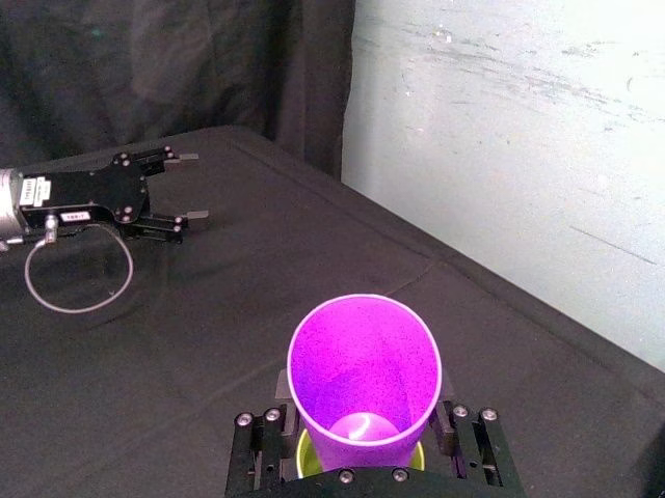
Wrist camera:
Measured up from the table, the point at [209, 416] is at 0cm.
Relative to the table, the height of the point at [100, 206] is 12cm.
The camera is 30cm above the table.
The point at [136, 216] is 11cm above the table.
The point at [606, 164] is 6cm above the table.
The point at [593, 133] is 10cm above the table.
